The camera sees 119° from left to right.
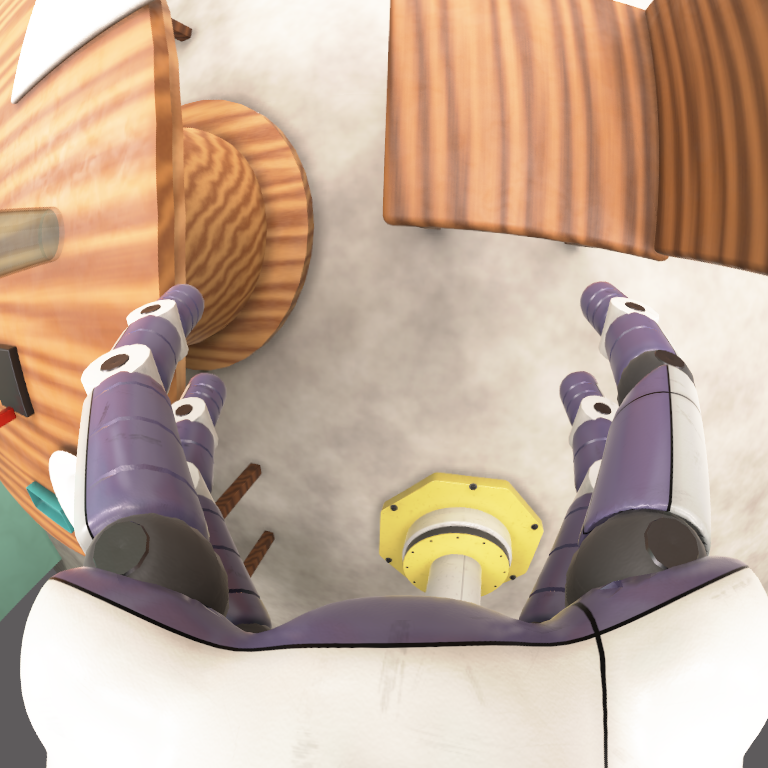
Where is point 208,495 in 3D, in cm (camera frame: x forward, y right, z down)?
(14.5, -7.7, 4.9)

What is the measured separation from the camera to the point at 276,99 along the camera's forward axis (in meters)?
0.80

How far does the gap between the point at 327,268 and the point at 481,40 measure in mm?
714

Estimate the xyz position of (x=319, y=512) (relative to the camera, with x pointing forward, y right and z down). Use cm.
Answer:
(132.4, -24.3, 48.5)

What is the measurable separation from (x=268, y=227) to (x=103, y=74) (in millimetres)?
729

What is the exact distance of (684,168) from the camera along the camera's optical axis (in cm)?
28.0

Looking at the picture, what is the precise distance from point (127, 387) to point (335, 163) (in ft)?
3.16

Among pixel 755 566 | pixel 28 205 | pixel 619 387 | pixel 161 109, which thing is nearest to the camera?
pixel 619 387

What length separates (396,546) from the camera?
1.25m

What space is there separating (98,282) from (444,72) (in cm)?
48.2

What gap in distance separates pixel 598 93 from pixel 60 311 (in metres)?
0.71

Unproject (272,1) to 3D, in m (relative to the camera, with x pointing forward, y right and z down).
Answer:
(0.659, -0.343, -1.175)

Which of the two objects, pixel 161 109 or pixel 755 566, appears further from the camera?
pixel 755 566

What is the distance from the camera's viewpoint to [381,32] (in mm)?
675

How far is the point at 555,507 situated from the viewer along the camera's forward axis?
110.0 centimetres

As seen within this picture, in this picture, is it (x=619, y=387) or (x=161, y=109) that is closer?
(x=619, y=387)

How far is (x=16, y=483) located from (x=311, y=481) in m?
0.96

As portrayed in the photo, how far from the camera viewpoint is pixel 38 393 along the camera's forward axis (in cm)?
36.4

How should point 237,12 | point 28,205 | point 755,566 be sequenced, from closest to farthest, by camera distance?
point 28,205 → point 237,12 → point 755,566

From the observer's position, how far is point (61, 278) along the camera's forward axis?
276 millimetres

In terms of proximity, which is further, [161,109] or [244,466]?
[244,466]

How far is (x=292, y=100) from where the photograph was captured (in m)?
0.80

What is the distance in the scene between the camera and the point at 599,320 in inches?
6.26
